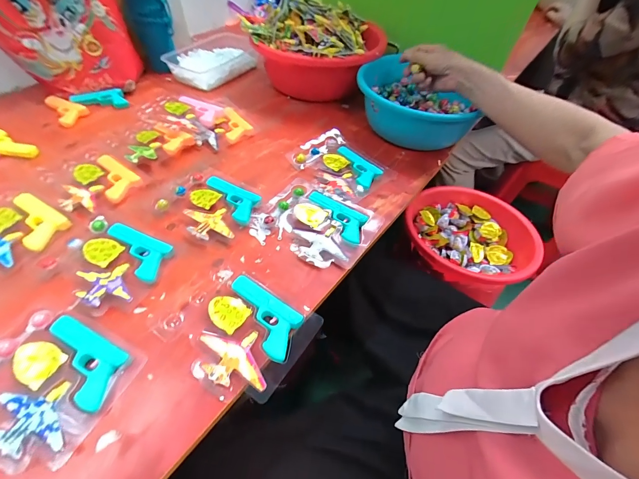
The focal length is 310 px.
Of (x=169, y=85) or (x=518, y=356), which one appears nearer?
(x=518, y=356)

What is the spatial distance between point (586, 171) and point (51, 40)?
970 mm

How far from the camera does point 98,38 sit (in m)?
0.67

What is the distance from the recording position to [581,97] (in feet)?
2.91

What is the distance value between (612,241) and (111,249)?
549 mm

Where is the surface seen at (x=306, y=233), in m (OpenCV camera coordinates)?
(-0.020, -0.010, 0.475)

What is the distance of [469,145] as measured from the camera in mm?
1059

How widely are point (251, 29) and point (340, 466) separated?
0.84 metres

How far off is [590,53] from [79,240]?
1.31 meters

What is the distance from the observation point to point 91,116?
2.195 ft

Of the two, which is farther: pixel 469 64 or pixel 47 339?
pixel 469 64

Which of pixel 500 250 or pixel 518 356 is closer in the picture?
pixel 518 356

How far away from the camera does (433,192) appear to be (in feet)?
2.84

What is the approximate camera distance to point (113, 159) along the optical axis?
56.0 centimetres

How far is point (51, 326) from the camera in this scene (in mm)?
359

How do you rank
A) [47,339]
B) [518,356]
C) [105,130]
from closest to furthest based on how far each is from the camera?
[518,356], [47,339], [105,130]

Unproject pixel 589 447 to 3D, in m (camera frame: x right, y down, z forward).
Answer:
(0.179, 0.138, 0.203)

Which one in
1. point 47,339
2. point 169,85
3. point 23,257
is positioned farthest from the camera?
point 169,85

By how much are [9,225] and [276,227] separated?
0.39 m

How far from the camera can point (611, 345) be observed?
200mm

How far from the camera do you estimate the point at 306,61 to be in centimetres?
64.6

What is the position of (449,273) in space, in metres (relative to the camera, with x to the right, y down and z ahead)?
(0.295, 0.078, 0.695)

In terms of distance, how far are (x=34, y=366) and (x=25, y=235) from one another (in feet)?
0.73
